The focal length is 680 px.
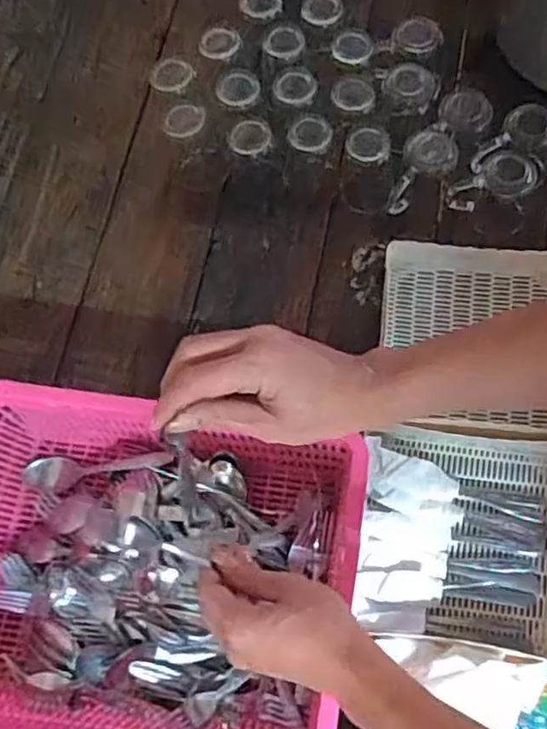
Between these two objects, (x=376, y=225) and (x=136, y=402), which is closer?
(x=136, y=402)

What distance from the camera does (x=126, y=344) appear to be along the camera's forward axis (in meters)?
0.822

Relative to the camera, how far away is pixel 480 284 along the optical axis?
0.763 m

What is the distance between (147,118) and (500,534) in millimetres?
612

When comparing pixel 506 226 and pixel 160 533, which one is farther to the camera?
pixel 506 226

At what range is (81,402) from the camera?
0.666 metres

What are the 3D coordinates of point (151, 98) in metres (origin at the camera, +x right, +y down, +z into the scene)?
(-0.136, -0.307, 0.819)

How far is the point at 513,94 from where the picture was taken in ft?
2.776

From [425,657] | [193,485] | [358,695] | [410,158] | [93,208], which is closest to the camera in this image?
[358,695]

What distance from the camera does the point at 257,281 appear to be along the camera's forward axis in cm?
84.5

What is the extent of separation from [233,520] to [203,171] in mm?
421

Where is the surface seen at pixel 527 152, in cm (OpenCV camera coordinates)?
(29.6, -24.6, 76.0)

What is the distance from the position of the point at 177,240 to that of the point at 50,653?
46.9 centimetres

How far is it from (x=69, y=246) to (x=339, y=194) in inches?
13.25

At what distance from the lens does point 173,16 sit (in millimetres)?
957

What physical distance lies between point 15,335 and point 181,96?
0.341m

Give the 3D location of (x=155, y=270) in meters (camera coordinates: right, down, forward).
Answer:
(-0.135, -0.111, 0.836)

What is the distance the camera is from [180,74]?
818 mm

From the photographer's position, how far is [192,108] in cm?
80.9

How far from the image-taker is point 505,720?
60.4 cm

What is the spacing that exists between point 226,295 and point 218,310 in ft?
0.069

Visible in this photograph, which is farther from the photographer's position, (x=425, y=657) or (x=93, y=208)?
(x=93, y=208)

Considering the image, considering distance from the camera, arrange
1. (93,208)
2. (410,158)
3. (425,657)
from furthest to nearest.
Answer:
(93,208), (410,158), (425,657)
